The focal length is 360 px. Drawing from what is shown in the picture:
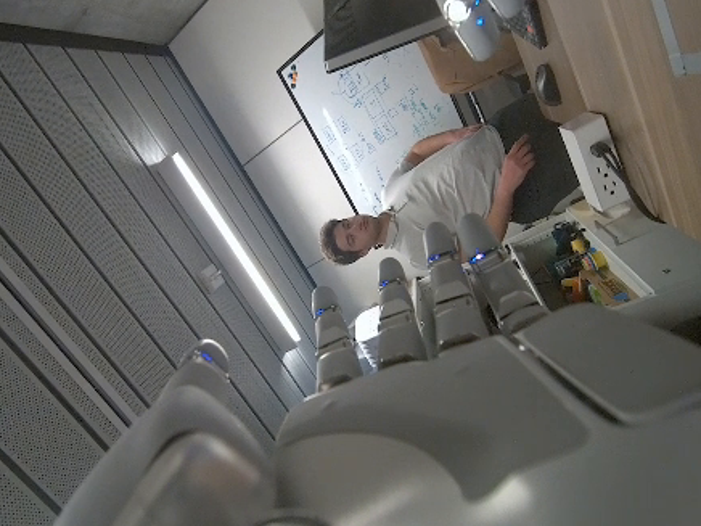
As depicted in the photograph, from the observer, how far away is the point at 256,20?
85.42 inches

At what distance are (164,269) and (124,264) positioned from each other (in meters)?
0.187

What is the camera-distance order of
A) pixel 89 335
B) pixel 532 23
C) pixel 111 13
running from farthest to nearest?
pixel 111 13
pixel 89 335
pixel 532 23

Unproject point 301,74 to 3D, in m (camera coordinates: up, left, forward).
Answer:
(0.972, 0.286, 2.024)

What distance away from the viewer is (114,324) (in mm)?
1278

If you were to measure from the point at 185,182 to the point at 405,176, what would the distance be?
1115 millimetres

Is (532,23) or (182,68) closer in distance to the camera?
(532,23)

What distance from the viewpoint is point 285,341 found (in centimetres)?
206.5

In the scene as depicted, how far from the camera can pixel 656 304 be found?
52.24 inches

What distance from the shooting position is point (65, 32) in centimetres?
162.1

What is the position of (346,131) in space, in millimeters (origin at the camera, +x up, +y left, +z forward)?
(704, 34, 2107)

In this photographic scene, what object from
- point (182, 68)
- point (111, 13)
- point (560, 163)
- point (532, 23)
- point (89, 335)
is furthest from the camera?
point (182, 68)

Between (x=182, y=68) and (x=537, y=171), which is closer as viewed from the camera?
(x=537, y=171)

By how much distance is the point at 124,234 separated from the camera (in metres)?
1.475

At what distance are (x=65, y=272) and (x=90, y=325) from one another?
19.8 centimetres

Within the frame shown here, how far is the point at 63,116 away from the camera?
4.736 ft

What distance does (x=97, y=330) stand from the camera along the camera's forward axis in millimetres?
1215

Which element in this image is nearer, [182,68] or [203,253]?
[203,253]

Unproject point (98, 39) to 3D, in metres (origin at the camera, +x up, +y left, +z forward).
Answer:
(1.081, 1.330, 1.800)

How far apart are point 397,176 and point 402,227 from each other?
25.9cm

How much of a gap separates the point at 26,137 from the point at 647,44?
178.8 centimetres

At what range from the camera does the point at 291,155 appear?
2.421 m

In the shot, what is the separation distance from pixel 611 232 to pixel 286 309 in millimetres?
1657
